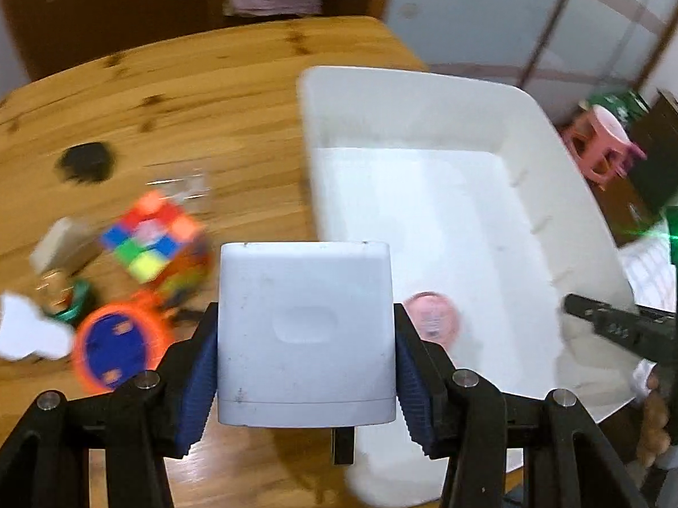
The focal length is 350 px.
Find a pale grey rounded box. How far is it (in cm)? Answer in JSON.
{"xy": [303, 326], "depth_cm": 9.4}
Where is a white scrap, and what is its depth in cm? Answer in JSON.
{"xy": [24, 329], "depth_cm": 20.8}
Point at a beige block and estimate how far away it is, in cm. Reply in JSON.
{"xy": [61, 243], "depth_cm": 23.3}
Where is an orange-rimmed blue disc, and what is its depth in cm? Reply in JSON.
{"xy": [115, 346], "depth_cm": 20.3}
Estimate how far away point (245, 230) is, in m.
0.297
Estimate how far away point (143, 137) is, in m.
0.349
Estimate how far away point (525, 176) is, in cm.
32.4
